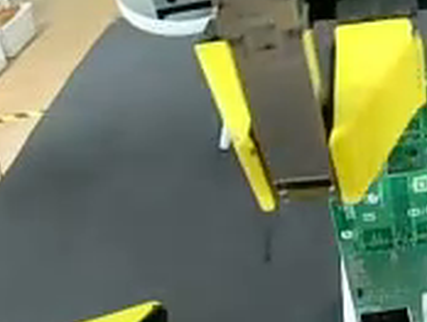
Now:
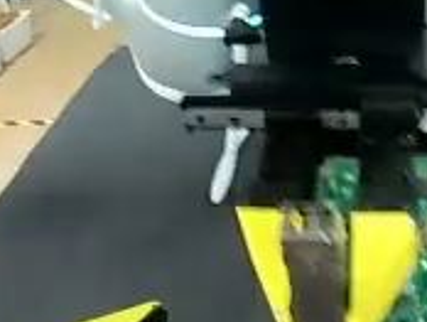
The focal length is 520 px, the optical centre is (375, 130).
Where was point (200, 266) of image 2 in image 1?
[213, 223]
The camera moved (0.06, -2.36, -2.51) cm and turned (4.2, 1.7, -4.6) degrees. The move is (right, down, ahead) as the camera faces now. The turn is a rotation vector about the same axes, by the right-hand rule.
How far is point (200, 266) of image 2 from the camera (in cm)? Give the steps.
Match in image 1: (213, 223)
Lens distortion: too large to triangulate
Depth: about 41.7 cm
